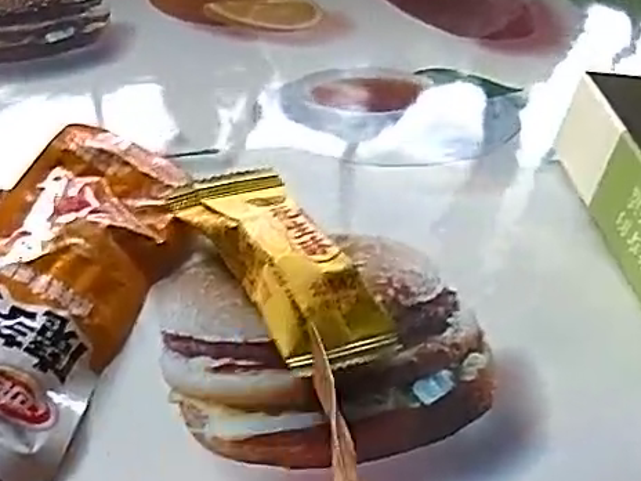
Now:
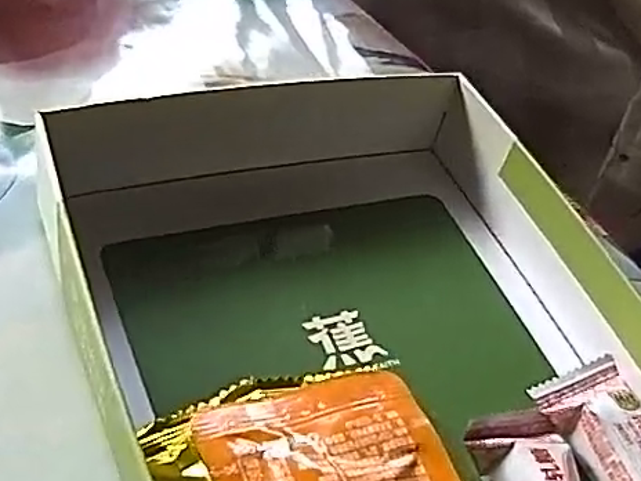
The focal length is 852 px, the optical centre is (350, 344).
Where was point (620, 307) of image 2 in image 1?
out of view
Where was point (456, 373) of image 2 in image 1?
out of view
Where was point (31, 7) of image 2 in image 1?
out of view
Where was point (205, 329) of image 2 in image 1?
out of view
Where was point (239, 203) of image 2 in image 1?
out of view
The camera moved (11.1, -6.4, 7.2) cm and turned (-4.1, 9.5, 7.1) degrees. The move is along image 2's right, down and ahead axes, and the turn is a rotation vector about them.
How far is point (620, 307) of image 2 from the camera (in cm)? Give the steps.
Same point in image 1: out of view, so can't triangulate
Depth ≈ 24.1 cm
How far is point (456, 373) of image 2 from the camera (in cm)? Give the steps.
Same point in image 1: out of view, so can't triangulate
Depth ≈ 24.6 cm
